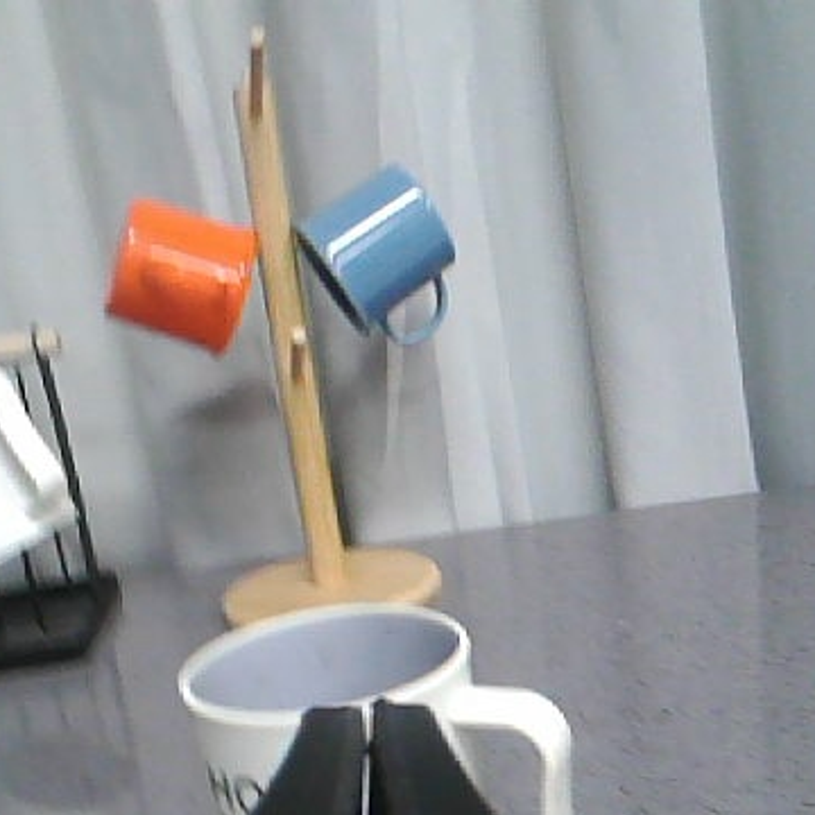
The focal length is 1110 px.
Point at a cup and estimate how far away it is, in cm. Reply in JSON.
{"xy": [184, 261], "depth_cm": 60.0}
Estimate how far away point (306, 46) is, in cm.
69.3
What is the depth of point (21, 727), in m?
0.56
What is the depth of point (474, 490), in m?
0.78
